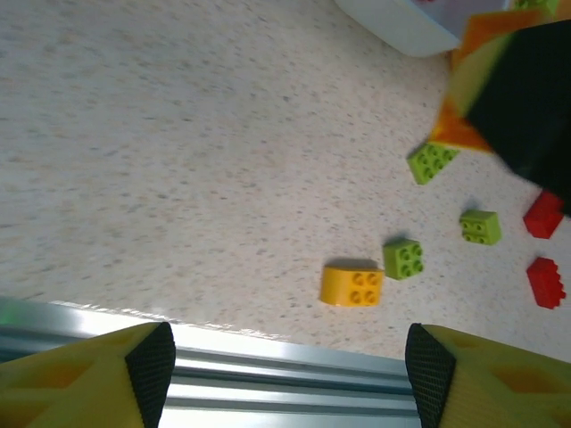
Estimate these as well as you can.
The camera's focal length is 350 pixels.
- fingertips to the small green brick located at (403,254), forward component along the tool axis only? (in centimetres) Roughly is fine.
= 20
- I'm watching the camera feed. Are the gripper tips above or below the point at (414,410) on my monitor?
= above
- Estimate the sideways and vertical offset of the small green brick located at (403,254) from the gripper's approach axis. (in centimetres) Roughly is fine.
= 10 to the right; 11 down
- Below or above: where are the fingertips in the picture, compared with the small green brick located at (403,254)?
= below
